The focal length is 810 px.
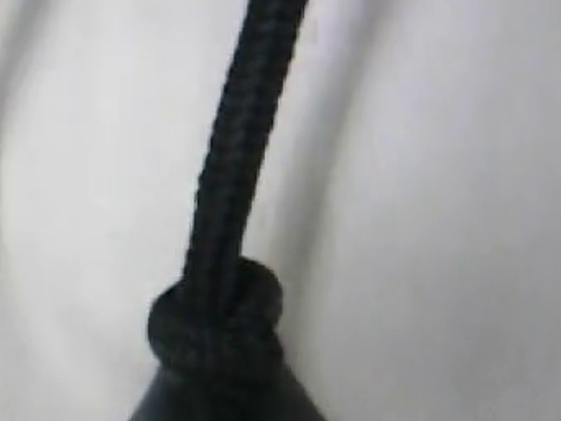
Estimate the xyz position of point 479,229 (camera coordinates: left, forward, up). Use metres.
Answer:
(-0.040, 0.167, -0.004)

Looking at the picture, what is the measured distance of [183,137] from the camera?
0.574 ft

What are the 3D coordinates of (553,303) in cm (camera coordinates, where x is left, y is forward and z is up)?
(-5.4, 16.5, -1.9)

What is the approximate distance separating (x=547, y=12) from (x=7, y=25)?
0.372 feet

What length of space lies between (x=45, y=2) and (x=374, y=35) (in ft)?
0.236

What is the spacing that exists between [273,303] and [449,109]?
66mm

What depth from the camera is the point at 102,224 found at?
17.8 centimetres

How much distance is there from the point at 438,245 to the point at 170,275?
0.189 ft

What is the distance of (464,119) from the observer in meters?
0.167

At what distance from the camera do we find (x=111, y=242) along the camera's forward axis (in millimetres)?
178

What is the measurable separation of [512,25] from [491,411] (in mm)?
78

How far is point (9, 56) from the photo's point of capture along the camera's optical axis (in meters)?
0.179

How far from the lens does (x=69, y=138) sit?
0.178 metres

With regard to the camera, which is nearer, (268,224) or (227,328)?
(227,328)

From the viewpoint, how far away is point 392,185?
0.169 metres

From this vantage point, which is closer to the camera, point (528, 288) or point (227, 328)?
point (227, 328)

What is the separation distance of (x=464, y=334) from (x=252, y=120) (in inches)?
3.10

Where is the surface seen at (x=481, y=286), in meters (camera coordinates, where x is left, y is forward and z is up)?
(-0.041, 0.167, -0.016)

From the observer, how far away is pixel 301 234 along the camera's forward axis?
17.2 cm

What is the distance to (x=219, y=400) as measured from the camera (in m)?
0.101
